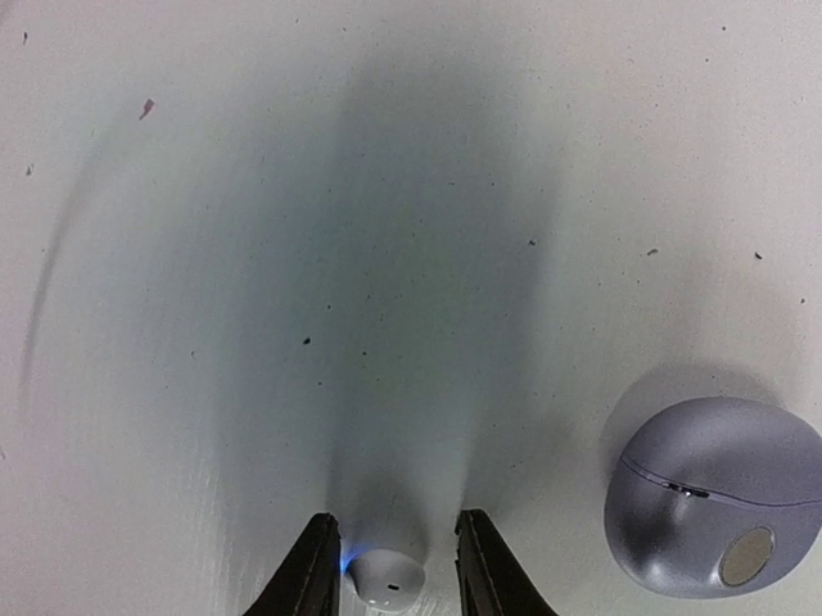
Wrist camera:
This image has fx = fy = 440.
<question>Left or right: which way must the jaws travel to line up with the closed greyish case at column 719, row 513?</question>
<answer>right</answer>
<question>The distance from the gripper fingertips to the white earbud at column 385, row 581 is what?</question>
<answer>1.7 cm</answer>
